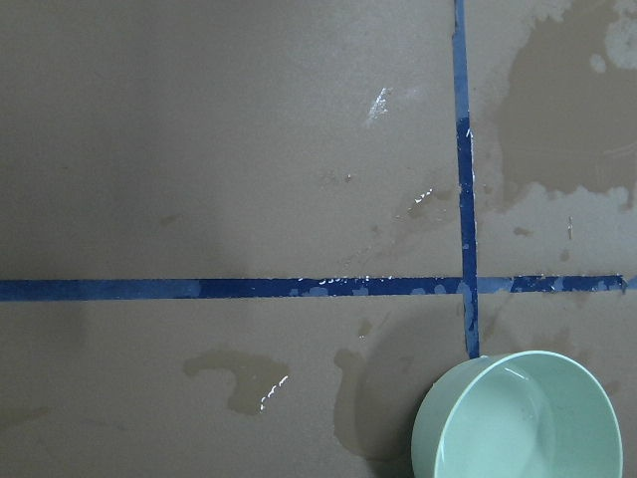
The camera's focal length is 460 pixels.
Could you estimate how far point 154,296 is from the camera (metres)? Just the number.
0.228
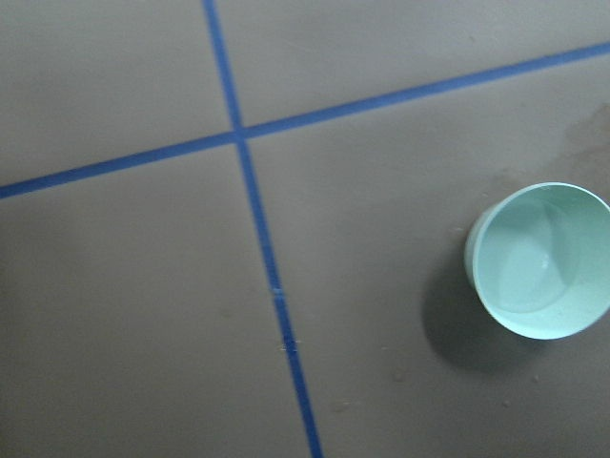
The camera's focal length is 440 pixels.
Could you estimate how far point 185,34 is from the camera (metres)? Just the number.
0.355
